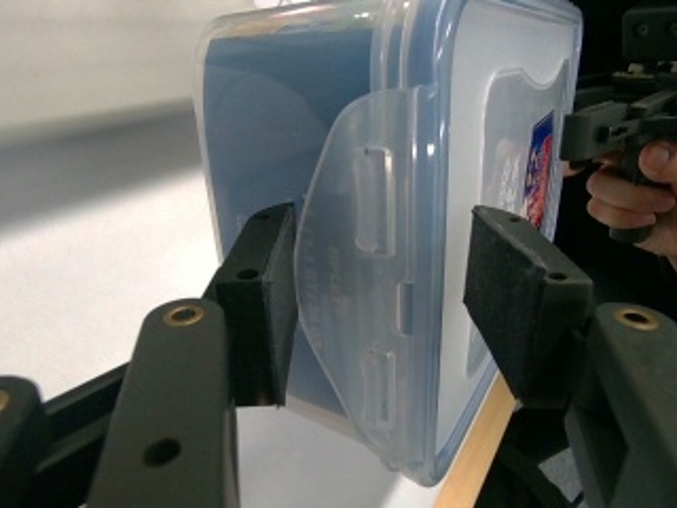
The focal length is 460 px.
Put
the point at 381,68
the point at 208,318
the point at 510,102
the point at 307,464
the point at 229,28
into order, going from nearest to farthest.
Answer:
the point at 208,318
the point at 381,68
the point at 229,28
the point at 510,102
the point at 307,464

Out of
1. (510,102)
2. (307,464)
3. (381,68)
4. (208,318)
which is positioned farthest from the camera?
(307,464)

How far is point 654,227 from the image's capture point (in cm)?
29.1

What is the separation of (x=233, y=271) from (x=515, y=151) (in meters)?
0.14

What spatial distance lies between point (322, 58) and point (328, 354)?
0.08 metres

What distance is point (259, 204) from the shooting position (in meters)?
0.14

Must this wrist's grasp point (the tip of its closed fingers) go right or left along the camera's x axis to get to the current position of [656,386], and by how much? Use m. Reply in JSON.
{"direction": "right", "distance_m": 0.028}

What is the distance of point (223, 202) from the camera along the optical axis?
151 millimetres

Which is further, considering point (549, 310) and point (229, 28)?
point (229, 28)

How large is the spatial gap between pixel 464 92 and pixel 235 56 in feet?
0.20

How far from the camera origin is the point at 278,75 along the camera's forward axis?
118 millimetres

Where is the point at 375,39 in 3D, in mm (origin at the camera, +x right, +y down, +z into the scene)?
(8, -47, 100)

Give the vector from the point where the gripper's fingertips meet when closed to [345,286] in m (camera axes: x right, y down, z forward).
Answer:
(-0.012, 0.007, 0.012)

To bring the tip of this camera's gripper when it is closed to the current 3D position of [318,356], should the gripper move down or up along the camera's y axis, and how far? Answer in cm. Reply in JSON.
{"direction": "down", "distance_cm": 3.0}

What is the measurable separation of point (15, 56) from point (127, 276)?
0.421 ft

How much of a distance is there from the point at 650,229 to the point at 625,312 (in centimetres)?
26.9

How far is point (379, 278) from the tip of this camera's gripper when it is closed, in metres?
0.006

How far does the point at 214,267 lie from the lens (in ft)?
0.80

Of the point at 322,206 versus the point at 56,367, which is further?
the point at 56,367

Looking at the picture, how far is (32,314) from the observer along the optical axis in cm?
18.5

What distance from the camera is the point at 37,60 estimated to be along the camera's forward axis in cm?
24.0

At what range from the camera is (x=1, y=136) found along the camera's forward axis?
21.3 centimetres

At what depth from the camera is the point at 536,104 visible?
0.19 metres

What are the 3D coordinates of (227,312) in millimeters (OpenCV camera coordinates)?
(-20, 10, 82)

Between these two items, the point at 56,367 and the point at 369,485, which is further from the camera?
the point at 369,485

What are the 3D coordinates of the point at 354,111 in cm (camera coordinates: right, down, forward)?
(0.4, -3.2, 10.4)

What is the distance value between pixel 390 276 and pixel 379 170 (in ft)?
0.09
